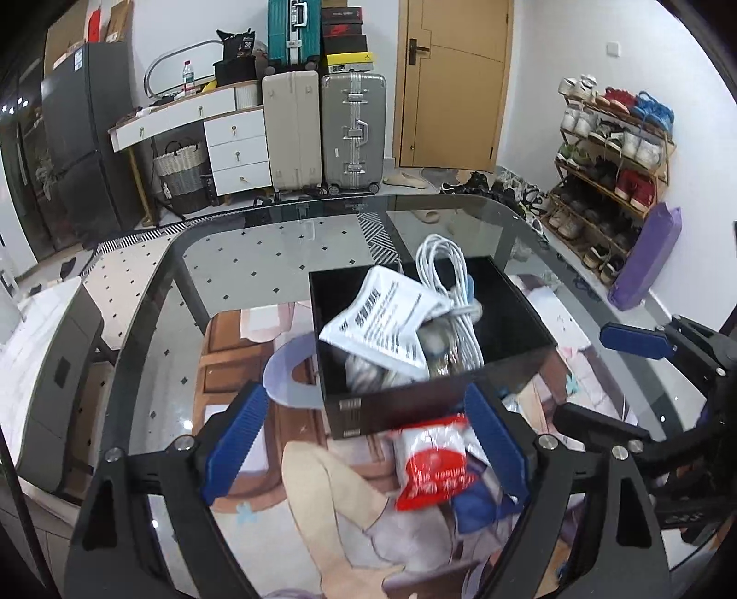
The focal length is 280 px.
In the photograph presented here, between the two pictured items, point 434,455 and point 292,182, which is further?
point 292,182

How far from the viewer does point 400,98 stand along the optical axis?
1.626 meters

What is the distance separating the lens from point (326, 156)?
1.427m

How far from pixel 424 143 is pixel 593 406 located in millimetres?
2195

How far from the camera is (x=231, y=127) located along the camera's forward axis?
1.182 metres

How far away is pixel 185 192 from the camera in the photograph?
1400mm

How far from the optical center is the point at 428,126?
1.809m

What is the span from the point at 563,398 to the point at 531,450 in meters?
0.228

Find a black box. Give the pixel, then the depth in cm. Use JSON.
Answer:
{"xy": [516, 300], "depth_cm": 22.5}

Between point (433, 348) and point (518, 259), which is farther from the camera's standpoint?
point (518, 259)

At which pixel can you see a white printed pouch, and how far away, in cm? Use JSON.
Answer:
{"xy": [383, 318], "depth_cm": 18.6}

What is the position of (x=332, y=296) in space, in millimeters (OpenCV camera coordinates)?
(-30, -8, 250)

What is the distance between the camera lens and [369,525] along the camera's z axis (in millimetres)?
156

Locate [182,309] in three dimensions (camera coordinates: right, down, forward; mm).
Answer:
(-247, 4, 323)

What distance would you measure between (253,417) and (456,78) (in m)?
2.368

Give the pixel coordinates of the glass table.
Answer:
[240,258]

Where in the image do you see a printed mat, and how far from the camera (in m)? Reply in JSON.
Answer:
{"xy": [332, 502], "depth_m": 0.168}

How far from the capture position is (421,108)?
1698 mm

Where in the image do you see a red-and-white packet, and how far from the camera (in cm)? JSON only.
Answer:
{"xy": [431, 461], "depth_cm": 17.1}

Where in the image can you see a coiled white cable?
(449,277)

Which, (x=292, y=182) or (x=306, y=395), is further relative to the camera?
(x=292, y=182)

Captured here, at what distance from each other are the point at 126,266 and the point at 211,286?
1321 millimetres

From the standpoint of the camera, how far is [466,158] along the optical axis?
2055mm
